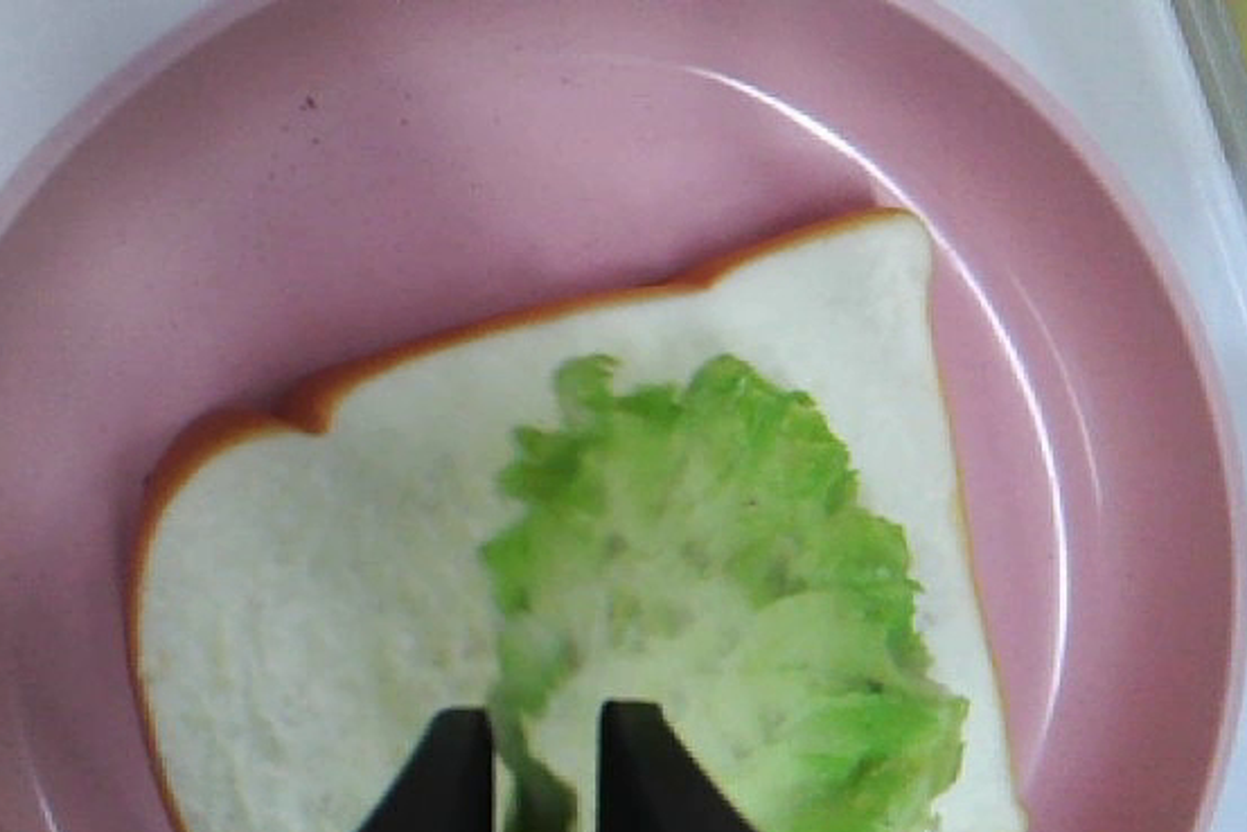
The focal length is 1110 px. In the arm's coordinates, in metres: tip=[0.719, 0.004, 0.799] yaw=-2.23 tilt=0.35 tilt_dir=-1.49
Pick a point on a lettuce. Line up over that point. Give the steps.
Lettuce: pixel (722, 587)
Where the gripper would land: (461, 682)
Error right in the image ≈ 0.038 m
Error up in the image ≈ 0.013 m
Image right, in the arm's axes = (cos(yaw), sin(yaw)) = (cos(-2.23), sin(-2.23)) = (-0.612, -0.790)
Image up, in the arm's axes = (-sin(yaw), cos(yaw)) = (0.790, -0.612)
Move = error right × image right + error up × image up = 0.038 × (-0.612, -0.790) + 0.013 × (0.790, -0.612) = (-0.013, -0.038) m
New position = tip + move = (0.719, 0.004) + (-0.013, -0.038) = (0.706, -0.034) m
Length of the move = √((-0.013)² + (-0.038)²) = 0.040 m
Lined up already (within 0.02 m)? 0.040 ≥ 0.02, so no
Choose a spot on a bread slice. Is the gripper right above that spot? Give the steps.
Bread slice: pixel (316, 609)
Where the gripper would land: (461, 682)
Error right in the image ≈ -0.019 m
Error up in the image ≈ 0.010 m
Image right, in the arm's axes = (cos(yaw), sin(yaw)) = (cos(-2.23), sin(-2.23)) = (-0.612, -0.790)
Image up, in the arm's axes = (-sin(yaw), cos(yaw)) = (0.790, -0.612)
Move = error right × image right + error up × image up = -0.019 × (-0.612, -0.790) + 0.010 × (0.790, -0.612) = (0.020, 0.009) m
New position = tip + move = (0.719, 0.004) + (0.020, 0.009) = (0.739, 0.013) m
Length of the move = √(0.020² + 0.009²) = 0.022 m
Lined up (within 0.02 m)? 0.022 ≥ 0.02, so no
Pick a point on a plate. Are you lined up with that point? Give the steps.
Plate: pixel (23, 452)
Where the gripper would land: (461, 682)
Error right in the image ≈ -0.057 m
Error up in the image ≈ 0.032 m
Image right, in the arm's axes = (cos(yaw), sin(yaw)) = (cos(-2.23), sin(-2.23)) = (-0.612, -0.790)
Image up, in the arm's axes = (-sin(yaw), cos(yaw)) = (0.790, -0.612)
Move = error right × image right + error up × image up = -0.057 × (-0.612, -0.790) + 0.032 × (0.790, -0.612) = (0.060, 0.025) m
New position = tip + move = (0.719, 0.004) + (0.060, 0.025) = (0.779, 0.029) m
Length of the move = √(0.060² + 0.025²) = 0.065 m
Lined up (within 0.02 m)? 0.065 ≥ 0.02, so no
